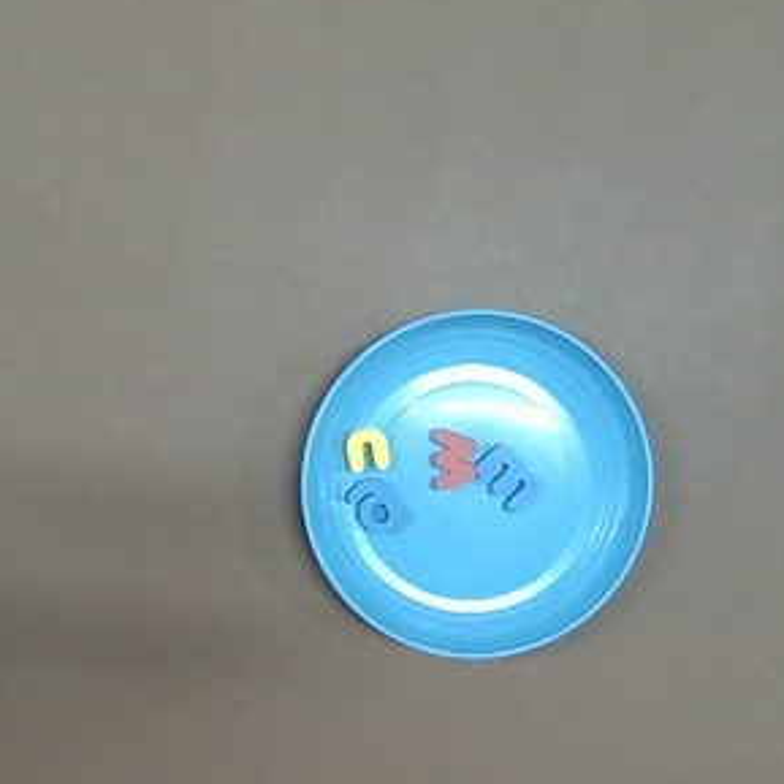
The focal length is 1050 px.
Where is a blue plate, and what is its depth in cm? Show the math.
Pixel: (476, 476)
Endpoints: (302, 484), (652, 484)
Apparent size = 652 - 302 = 350 px
Physical size ≈ 19.8 cm
Distance = focal length · physical size / apparent size = 1050 · 19.8 / 350 = 59.4 cm
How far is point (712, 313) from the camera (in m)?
0.60
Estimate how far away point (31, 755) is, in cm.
64.0
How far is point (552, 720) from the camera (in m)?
0.63
